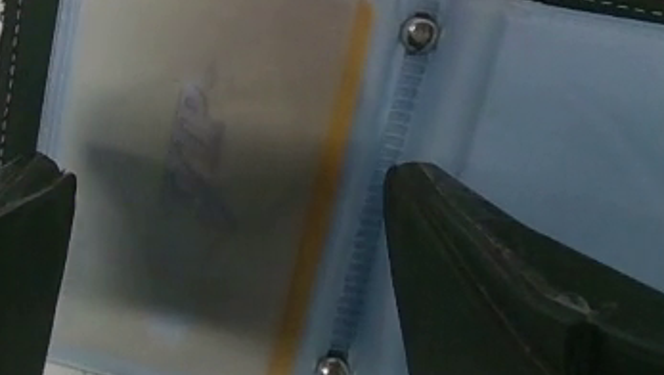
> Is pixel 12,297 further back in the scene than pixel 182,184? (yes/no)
No
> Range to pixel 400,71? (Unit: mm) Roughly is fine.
155
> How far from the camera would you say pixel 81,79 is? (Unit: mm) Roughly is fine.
161
